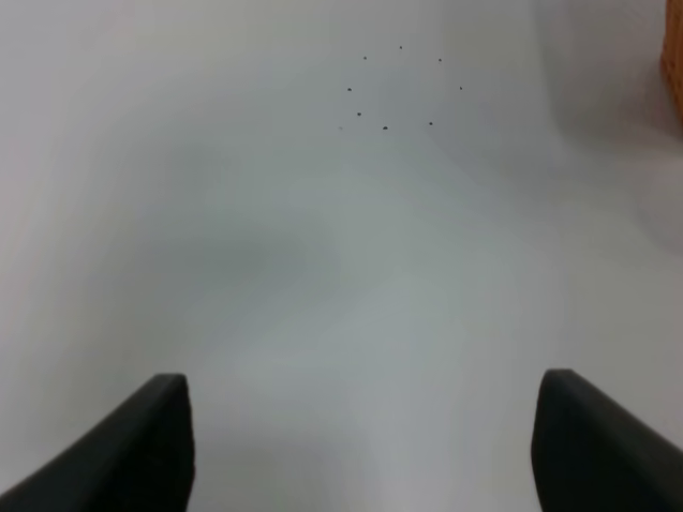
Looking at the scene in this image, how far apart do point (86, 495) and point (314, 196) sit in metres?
0.369

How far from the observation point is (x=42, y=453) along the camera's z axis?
35.6 centimetres

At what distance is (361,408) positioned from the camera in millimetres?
362

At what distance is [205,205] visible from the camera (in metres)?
0.442

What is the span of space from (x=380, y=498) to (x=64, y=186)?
0.297m

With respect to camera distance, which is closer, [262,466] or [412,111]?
[262,466]

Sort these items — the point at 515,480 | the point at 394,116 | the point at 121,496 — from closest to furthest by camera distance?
the point at 121,496
the point at 515,480
the point at 394,116

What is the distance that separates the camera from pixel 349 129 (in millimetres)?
476

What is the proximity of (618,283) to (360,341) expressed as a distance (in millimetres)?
162

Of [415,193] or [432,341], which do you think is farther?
[415,193]

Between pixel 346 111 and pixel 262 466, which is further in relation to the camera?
pixel 346 111

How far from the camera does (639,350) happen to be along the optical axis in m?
0.375

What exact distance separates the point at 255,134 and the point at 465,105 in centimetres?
15.7

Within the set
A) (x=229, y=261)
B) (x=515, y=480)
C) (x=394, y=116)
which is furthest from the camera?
(x=394, y=116)

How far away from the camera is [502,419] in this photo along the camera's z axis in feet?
1.169

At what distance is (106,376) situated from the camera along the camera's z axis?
37.9 cm

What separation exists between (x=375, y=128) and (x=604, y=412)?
0.393 m

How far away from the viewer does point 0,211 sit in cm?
44.6

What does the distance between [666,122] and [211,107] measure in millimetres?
331

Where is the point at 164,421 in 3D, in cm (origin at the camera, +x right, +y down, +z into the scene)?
(-2.8, 2.7, 10.5)

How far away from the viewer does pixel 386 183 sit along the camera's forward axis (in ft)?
1.467

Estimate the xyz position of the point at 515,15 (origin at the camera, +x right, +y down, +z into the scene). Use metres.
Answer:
(0.142, -0.197, 0.537)

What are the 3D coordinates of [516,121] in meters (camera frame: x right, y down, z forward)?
(0.127, -0.098, 0.473)
